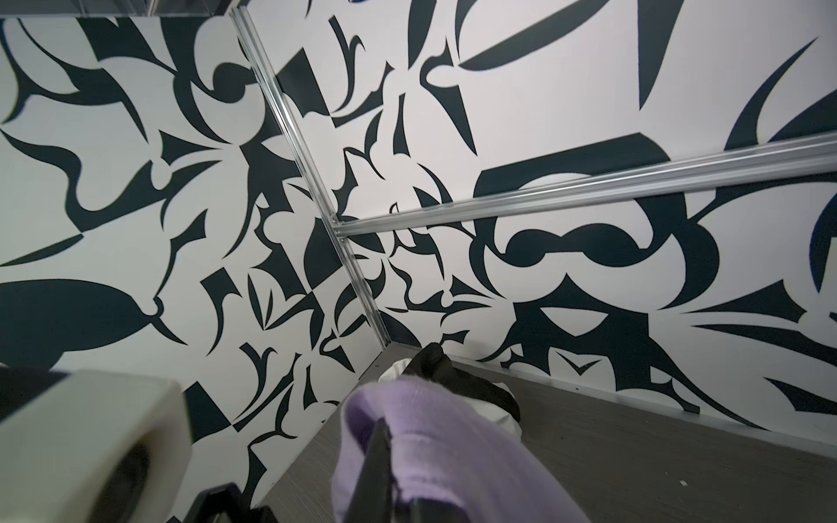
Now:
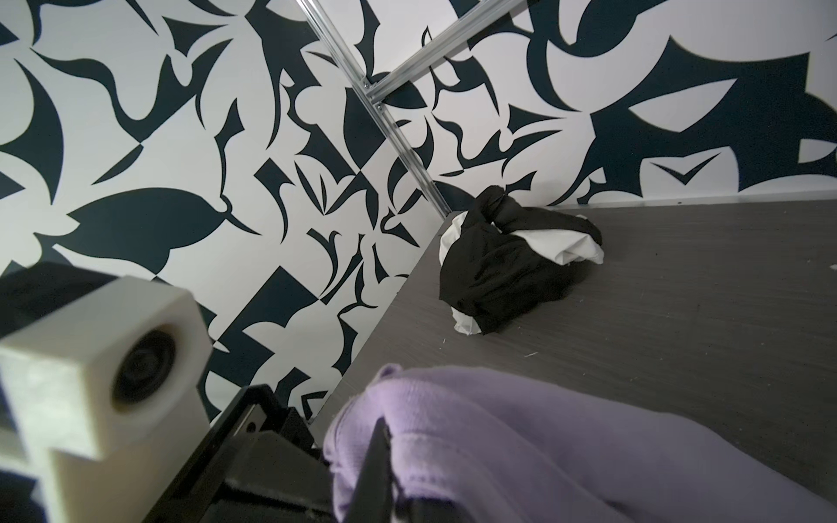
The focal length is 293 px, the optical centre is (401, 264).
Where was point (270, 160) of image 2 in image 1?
[222, 269]
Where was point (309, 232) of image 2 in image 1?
[242, 346]
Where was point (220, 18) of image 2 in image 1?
[215, 142]
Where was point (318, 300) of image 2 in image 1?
[230, 425]
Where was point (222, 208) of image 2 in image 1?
[152, 311]
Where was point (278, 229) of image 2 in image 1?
[208, 340]
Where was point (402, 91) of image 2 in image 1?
[366, 236]
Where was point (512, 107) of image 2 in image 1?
[454, 278]
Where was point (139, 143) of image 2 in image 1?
[80, 232]
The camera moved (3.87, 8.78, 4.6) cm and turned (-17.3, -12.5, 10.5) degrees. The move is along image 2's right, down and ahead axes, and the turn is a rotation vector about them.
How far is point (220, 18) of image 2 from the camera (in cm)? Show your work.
In image 1: (215, 142)
Lens distortion: small, but non-square pixels can throw off triangulation
Estimated depth: about 61.2 cm
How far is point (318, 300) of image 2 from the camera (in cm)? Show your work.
In image 1: (230, 425)
Lens distortion: small, but non-square pixels can throw off triangulation
Estimated depth: about 79.4 cm
